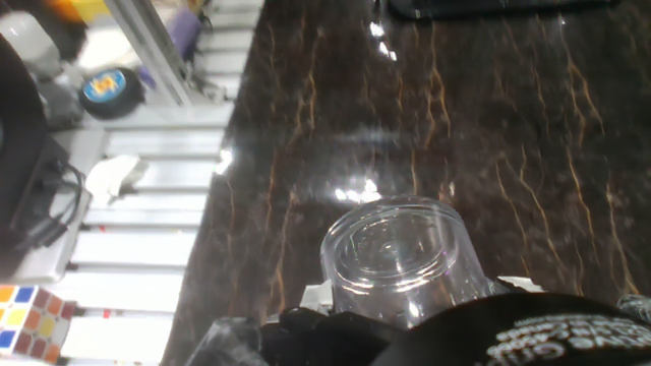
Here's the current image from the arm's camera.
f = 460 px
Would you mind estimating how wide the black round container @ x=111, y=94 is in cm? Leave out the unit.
7.0
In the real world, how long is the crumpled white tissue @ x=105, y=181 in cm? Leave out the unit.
6.3
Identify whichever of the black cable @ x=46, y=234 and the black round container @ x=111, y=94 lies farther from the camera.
black round container
